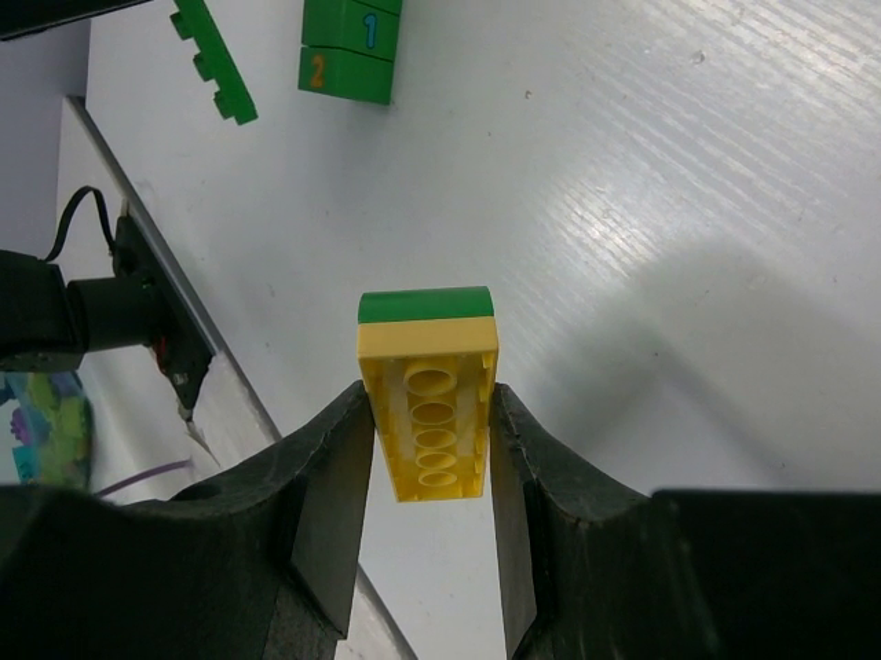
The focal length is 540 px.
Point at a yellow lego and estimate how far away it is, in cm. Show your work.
Position in the image: (427, 343)
Edges: (370, 398), (492, 391)
Size in pixels = √((492 - 370)² + (398 - 391)²) = 122 px
Real size ≈ 3.1 cm
Distance = focal length × real size / size in pixels = 540 × 3.1 / 122 = 13.7 cm
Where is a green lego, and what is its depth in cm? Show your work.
Position in the image: (194, 24)
Edges: (197, 68), (229, 52)
Size in pixels = √((229 - 197)² + (68 - 52)²) = 36 px
Real size ≈ 1.4 cm
Distance = focal length × real size / size in pixels = 540 × 1.4 / 36 = 21.0 cm
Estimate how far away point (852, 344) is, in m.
0.149
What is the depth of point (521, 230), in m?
0.218
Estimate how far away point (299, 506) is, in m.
0.075
